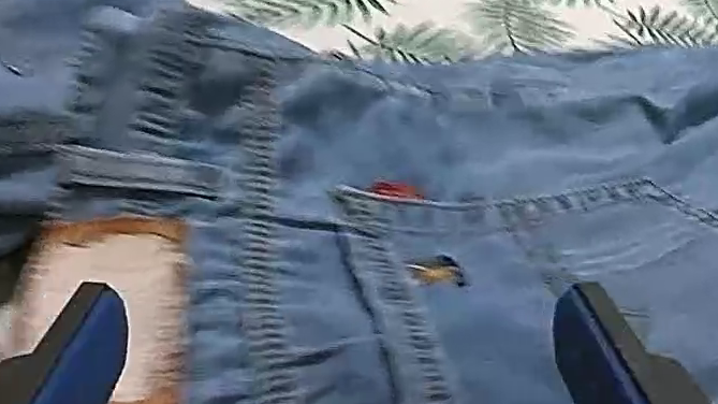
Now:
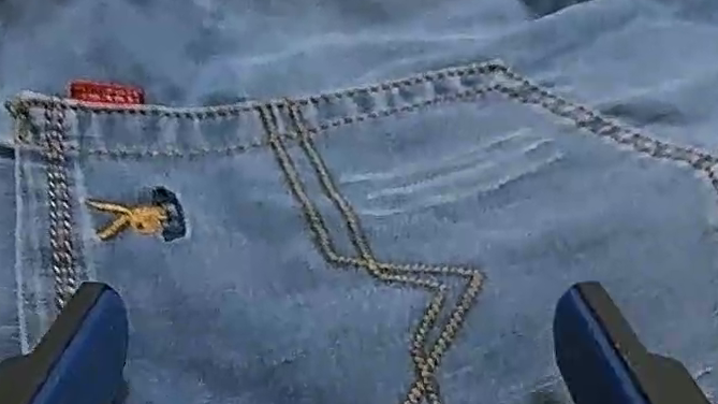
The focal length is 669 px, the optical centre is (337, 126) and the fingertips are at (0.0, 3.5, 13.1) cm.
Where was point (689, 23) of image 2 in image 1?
out of view
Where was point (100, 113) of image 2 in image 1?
[394, 203]
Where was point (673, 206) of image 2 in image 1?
out of view
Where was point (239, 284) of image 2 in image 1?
[504, 315]
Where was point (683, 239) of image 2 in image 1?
out of view
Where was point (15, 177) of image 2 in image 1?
[347, 245]
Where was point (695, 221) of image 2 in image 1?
out of view
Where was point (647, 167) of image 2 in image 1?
out of view
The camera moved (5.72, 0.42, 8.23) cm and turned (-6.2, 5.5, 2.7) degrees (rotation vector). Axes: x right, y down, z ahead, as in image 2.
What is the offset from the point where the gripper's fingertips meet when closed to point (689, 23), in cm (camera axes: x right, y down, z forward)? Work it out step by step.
Same point in image 1: out of view, so can't triangulate
Depth by eye ≈ 22.3 cm
Right of the camera ≈ 13.2 cm
Down from the camera ≈ -3.9 cm
From the fingertips = (right, down, depth) − fingertips = (13.2, -3.9, 22.3) − (0.0, 3.5, 13.1) = (13.2, -7.4, 9.2) cm
Is that point where the fingertips would close? no
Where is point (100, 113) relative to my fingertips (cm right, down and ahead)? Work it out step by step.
Same point in image 1: (394, 203)
Lens distortion: small
With the camera's turn undone = (394, 203) rotated by (6.2, -5.5, -2.7) degrees = (331, 129)
Shift in x = 331 − 100 = 231 px
Pixels from centre = 331 − 337 = -6 px
Depth = (focal length × move right − pixels from centre × move ahead) ÷ shift = (669 × 5.72 − (-6) × 8.23) ÷ 231 = (3826.68 − (-49.38)) ÷ 231 = 3876.06 ÷ 231 = 16.8 cm
Right of the camera ≈ -6.2 cm
Down from the camera ≈ -0.4 cm
From the fingertips = (right, down, depth) − fingertips = (-6.2, -0.4, 16.8) − (0.0, 3.5, 13.1) = (-6.2, -3.9, 3.7) cm
Is that point where the fingertips would close? no
